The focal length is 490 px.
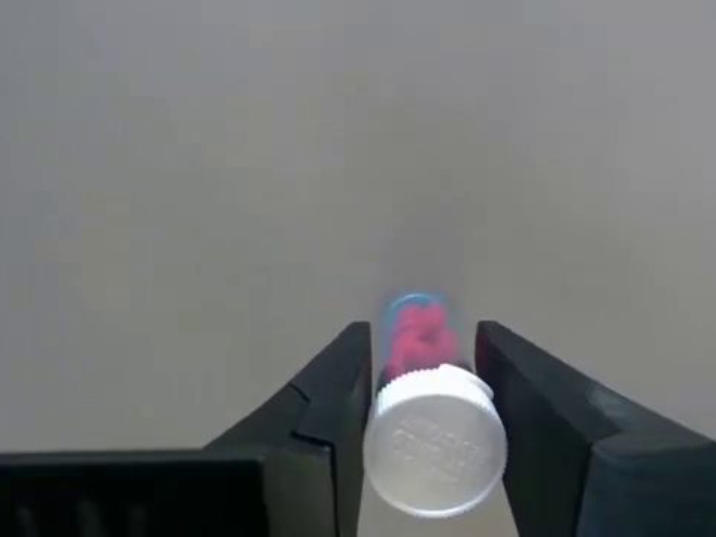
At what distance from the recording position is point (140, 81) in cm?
15.4

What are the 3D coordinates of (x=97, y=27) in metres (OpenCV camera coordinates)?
(-0.080, -0.074, 0.153)

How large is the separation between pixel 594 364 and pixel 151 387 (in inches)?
5.86

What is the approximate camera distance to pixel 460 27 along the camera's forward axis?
0.430ft

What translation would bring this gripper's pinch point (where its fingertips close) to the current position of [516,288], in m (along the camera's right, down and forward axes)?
(0.031, -0.012, 0.036)

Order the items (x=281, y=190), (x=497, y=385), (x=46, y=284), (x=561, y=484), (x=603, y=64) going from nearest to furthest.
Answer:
(x=561, y=484) < (x=497, y=385) < (x=603, y=64) < (x=281, y=190) < (x=46, y=284)

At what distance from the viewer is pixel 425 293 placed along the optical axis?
5.89 inches

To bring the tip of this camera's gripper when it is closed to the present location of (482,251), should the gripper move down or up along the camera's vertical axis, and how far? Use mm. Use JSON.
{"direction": "up", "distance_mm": 23}

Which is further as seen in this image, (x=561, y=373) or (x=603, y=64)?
(x=603, y=64)

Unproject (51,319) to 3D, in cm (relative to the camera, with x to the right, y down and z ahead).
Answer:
(-10.8, 1.8, 17.8)

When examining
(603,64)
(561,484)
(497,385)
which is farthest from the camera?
(603,64)

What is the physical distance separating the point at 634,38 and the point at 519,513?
0.397 ft

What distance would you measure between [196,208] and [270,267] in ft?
0.100

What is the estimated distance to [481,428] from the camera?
0.247 ft

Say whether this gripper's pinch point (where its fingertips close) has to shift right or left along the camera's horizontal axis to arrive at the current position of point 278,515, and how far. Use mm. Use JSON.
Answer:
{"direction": "left", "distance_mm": 24}

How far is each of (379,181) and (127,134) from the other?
0.270ft

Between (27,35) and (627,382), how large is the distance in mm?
216

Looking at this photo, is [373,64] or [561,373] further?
[373,64]

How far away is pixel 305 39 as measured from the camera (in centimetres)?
14.0

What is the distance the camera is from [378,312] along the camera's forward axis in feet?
0.507

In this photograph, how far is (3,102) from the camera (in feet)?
0.536

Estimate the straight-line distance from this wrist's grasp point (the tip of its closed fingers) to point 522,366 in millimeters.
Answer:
29

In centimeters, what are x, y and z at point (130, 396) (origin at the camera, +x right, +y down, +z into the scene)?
(-8.1, 4.5, 17.8)

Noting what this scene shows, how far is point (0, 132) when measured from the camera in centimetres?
16.6

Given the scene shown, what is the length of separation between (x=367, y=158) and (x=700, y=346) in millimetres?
113

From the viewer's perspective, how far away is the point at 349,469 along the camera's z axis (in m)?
0.068

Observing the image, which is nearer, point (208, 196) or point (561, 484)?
point (561, 484)
